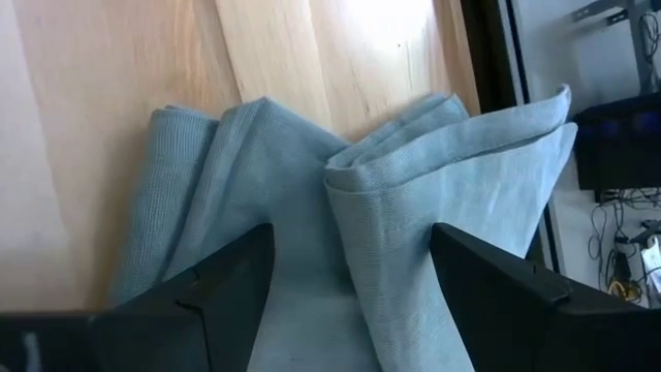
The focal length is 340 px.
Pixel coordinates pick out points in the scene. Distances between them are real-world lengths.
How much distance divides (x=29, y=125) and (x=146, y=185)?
0.104 ft

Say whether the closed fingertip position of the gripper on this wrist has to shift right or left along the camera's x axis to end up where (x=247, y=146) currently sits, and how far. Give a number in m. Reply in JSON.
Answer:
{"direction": "left", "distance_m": 0.035}

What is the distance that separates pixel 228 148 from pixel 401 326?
78 mm

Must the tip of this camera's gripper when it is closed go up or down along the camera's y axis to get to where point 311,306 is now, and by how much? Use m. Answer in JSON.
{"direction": "down", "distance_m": 0.021}

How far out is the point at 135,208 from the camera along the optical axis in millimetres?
90

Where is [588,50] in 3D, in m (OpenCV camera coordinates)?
(1.676, -0.880, 2.153)

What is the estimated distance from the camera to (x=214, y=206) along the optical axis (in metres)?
0.095

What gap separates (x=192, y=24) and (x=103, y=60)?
0.030m

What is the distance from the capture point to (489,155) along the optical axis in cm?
12.6

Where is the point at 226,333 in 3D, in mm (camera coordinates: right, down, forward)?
(-21, 30, 67)

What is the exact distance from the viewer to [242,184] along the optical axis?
100 mm

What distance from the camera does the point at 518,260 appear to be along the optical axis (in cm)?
7.9

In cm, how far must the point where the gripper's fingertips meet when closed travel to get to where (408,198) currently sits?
2.1

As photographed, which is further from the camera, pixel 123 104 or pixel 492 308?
pixel 123 104

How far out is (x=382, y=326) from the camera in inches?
4.21

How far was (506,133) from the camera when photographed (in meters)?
0.130

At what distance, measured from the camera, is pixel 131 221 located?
89mm

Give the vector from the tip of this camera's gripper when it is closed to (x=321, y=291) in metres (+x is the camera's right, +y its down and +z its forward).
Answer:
(-0.013, 0.017, 0.002)

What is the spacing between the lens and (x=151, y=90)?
0.101 metres

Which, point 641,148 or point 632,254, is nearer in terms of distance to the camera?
point 641,148

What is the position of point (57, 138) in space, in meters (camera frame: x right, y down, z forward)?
(-0.072, -0.012, 0.088)

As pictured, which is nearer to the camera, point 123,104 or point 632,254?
point 123,104

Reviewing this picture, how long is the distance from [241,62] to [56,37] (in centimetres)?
5.1

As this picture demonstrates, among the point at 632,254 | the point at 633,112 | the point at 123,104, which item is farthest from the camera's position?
the point at 632,254

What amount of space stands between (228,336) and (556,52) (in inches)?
96.28

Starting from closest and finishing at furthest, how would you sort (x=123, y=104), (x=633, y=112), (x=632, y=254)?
(x=123, y=104)
(x=633, y=112)
(x=632, y=254)

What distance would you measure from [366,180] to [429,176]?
0.025 metres
